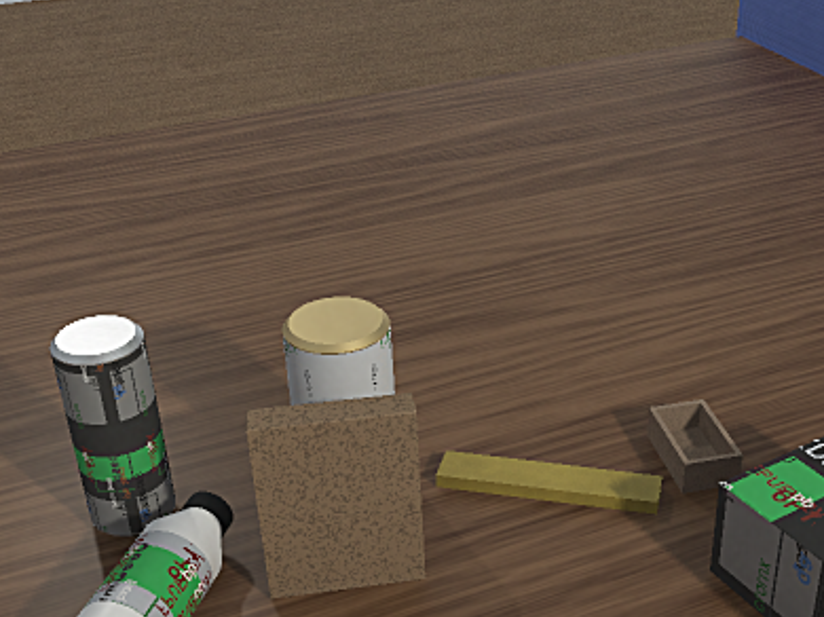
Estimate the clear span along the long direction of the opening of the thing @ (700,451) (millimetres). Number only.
60
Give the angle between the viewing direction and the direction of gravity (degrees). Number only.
61
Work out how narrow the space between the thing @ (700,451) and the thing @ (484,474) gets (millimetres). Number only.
11
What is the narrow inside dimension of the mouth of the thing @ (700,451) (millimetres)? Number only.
33
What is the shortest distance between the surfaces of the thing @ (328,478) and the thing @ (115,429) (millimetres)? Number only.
88
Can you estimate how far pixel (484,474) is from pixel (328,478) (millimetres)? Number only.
150
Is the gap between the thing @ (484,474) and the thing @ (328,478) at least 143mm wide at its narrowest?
No
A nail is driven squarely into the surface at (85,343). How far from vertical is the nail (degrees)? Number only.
0
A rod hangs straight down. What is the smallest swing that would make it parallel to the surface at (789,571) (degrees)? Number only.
0
